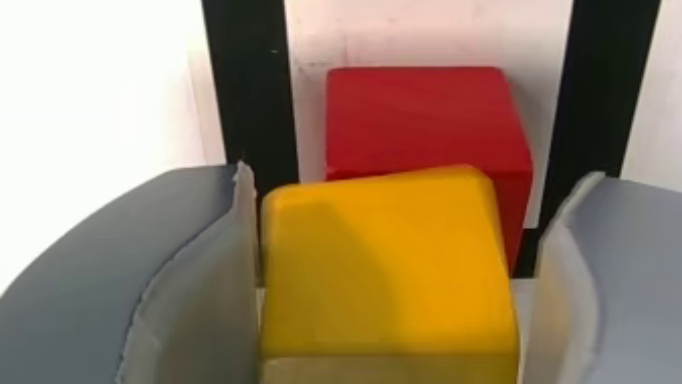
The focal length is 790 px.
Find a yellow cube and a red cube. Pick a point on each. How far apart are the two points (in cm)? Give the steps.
Yellow cube: pixel (388, 306), depth ≈ 11.8 cm
Red cube: pixel (428, 134), depth ≈ 15.7 cm
Difference across the image ≈ 3.5 cm
Depth difference = 15.7 − 11.8 = 3.9 cm
Distance = √(difference across the image² + depth difference²) = √(3.5² + 3.9²) = 5.2 cm
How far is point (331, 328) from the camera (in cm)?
11.6
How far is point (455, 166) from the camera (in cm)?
14.5
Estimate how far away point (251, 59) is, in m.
0.180
